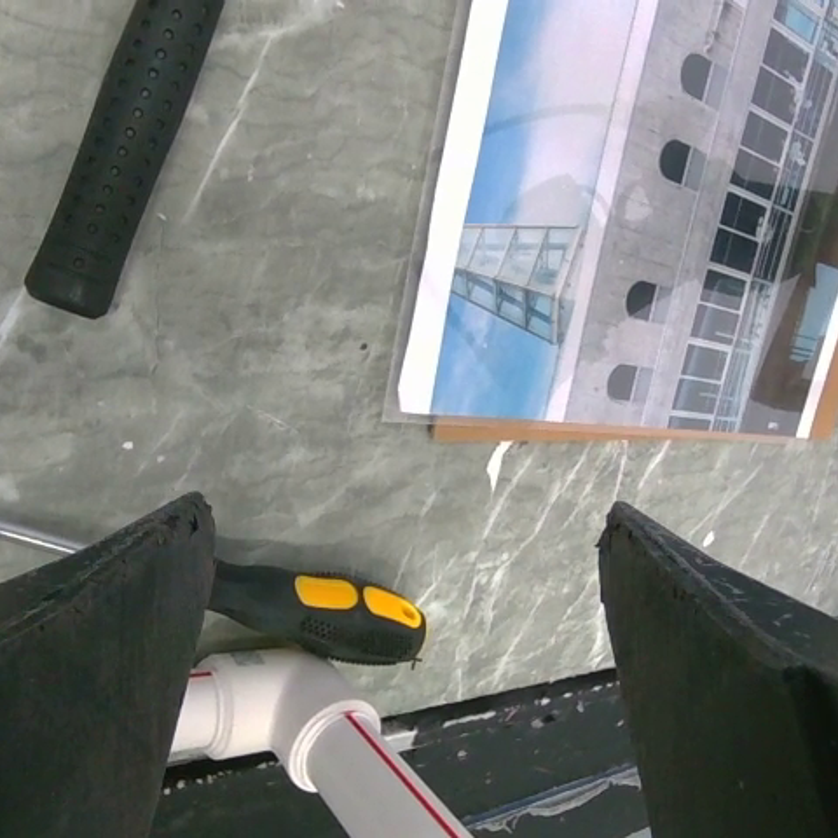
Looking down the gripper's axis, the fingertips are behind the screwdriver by 0.03 m.
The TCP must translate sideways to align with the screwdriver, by 0.03 m left.
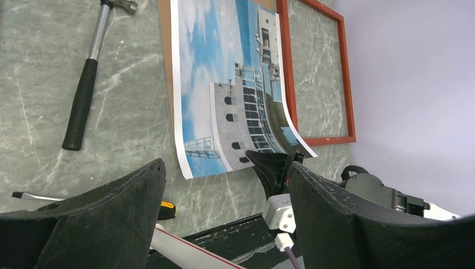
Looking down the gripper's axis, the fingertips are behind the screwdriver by 0.06 m.
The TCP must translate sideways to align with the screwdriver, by 0.10 m left.
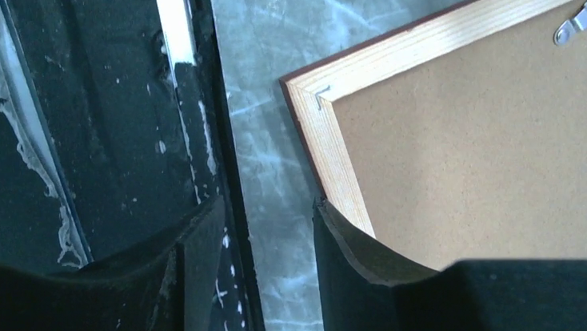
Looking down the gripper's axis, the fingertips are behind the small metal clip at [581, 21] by 0.06 m.
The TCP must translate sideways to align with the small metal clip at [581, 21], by 0.13 m right.
